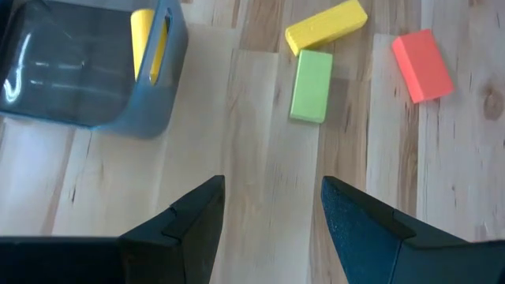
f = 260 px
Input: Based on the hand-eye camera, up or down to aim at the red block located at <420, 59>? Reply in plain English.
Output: Shift up.
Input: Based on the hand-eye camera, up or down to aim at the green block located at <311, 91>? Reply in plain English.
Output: Shift up.
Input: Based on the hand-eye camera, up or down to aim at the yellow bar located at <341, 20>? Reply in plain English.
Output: Shift up.
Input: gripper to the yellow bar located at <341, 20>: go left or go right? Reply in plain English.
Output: Right.
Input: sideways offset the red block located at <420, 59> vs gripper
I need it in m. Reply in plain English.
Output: I'd say 0.134 m to the right.
